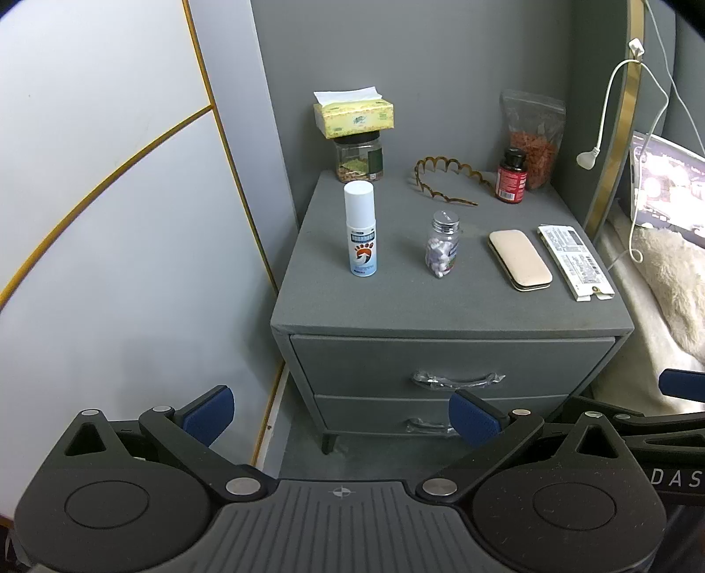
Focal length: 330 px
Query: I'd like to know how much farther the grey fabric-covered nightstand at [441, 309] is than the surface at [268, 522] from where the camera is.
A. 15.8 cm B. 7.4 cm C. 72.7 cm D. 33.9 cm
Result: D
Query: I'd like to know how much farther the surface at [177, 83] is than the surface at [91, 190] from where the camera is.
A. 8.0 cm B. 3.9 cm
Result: A
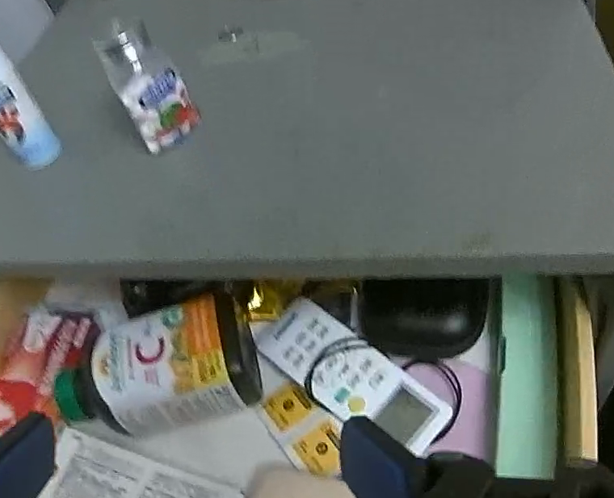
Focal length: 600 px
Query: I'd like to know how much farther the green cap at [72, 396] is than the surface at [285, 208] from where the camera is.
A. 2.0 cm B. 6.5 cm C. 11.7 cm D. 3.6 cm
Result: B
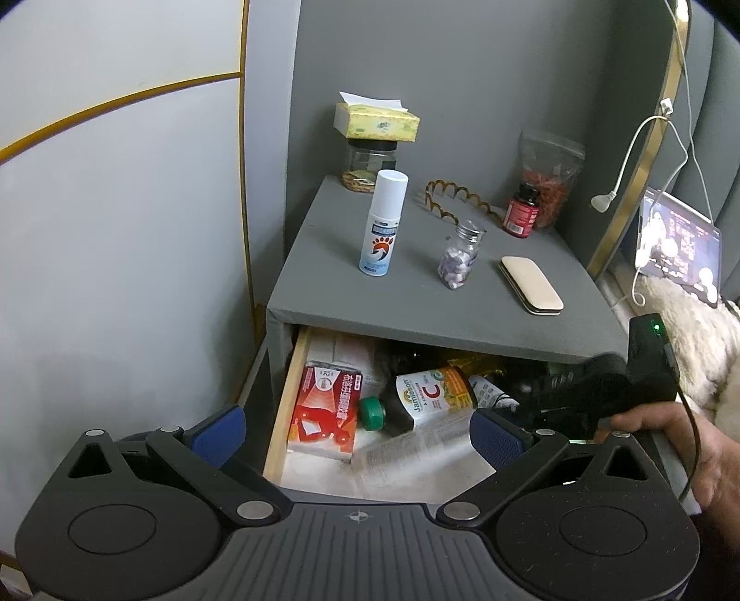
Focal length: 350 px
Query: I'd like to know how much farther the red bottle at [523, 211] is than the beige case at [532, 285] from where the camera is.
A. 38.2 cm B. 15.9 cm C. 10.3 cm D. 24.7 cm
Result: C
